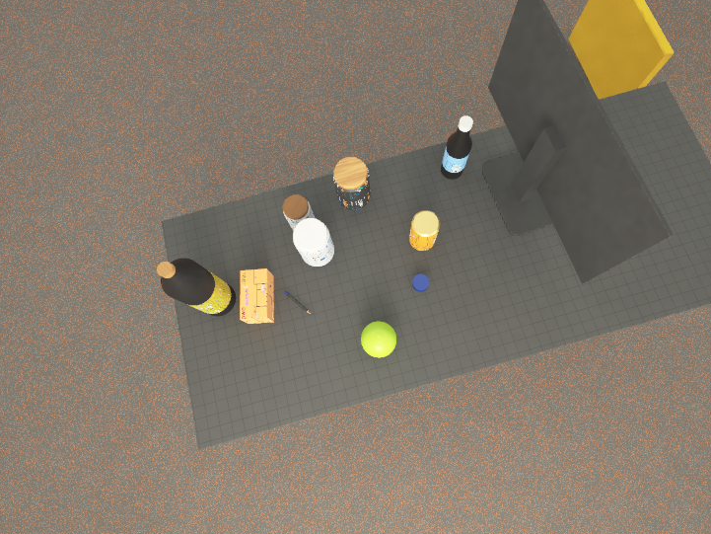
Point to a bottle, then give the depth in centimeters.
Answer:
(196, 286), 96.6 centimeters

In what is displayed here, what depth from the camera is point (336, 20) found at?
87.00 inches

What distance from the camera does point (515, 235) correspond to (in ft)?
3.916

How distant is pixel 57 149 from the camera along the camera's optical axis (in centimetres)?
211.9

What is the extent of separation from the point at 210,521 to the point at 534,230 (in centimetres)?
147.9

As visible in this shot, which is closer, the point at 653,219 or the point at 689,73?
the point at 653,219

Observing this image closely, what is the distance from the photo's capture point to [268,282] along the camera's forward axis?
3.770 feet

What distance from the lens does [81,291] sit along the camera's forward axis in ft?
6.358

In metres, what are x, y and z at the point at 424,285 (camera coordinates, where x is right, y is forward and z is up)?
(0.170, 1.160, -0.046)

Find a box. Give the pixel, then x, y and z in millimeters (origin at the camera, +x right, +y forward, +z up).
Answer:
(256, 296), at (-235, 1120, -70)

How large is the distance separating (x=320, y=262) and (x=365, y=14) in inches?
62.48

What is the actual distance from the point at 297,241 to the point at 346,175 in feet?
0.649

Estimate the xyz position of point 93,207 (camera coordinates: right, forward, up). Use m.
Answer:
(-1.142, 2.033, 0.258)

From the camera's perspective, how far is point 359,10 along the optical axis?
221.7 cm

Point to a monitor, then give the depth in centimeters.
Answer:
(566,152), 96.1 centimeters

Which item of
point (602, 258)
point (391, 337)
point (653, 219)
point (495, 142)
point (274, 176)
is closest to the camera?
point (653, 219)

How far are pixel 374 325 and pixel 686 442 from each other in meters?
1.342

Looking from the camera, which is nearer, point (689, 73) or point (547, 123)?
point (547, 123)

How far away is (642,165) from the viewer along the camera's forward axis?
48.29 inches

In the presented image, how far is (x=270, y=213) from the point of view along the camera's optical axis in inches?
49.38
